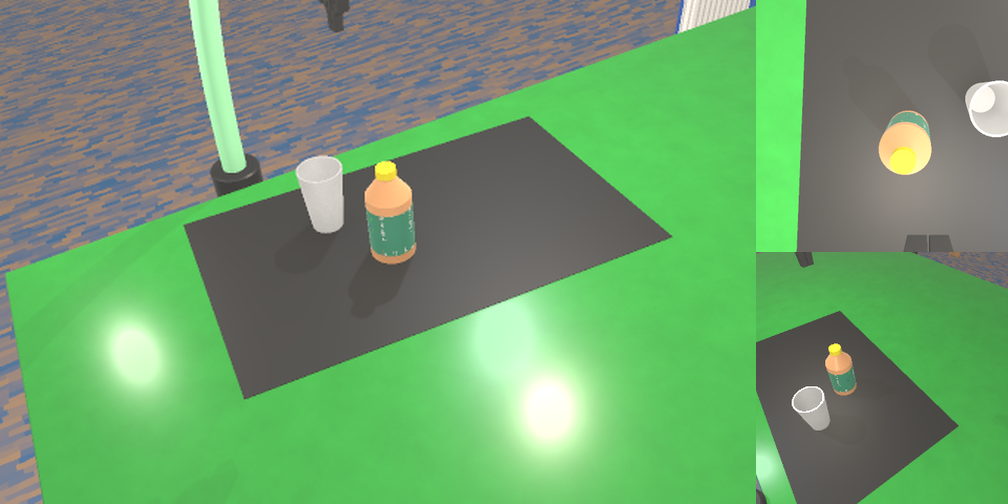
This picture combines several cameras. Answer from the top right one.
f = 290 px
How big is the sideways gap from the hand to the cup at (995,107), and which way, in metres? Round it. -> Right 0.11 m
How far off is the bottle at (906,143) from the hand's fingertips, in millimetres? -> About 231 mm
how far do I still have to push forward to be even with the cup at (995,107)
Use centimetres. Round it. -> About 34 cm
